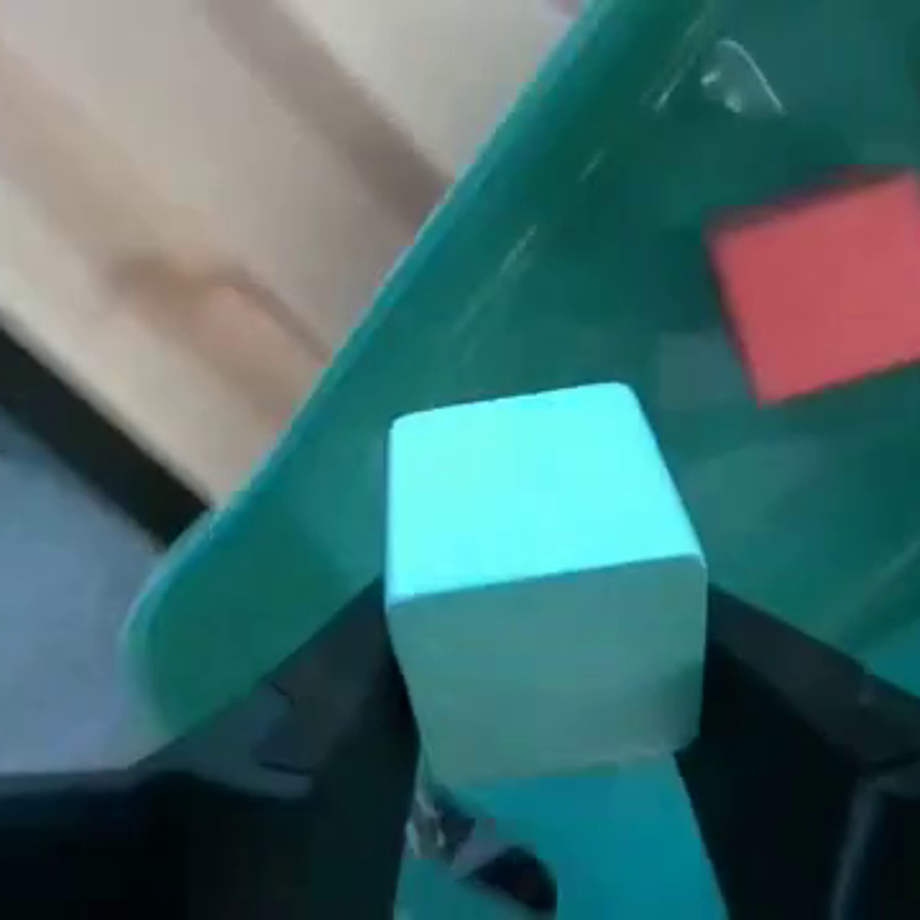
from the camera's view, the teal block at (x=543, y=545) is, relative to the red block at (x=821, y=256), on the left.
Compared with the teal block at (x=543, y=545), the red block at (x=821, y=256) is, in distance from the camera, farther.
